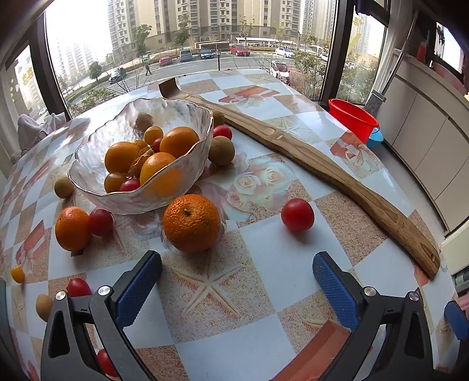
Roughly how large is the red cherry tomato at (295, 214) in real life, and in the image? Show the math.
Real span ≈ 2.3 cm
Edge pixels: (280, 214), (314, 214)
Span in pixels = 314 − 280 = 34 px
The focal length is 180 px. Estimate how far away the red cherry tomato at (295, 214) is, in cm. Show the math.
Distance = focal length × real span ÷ span in pixels = 180 × 2.3 ÷ 34 = 12.2 cm
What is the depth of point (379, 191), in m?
0.14
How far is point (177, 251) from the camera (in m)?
0.12
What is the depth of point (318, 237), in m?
0.12
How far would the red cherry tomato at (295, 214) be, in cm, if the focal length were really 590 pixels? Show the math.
Distance = focal length × real span ÷ span in pixels = 590 × 2.3 ÷ 34 = 39.9 cm
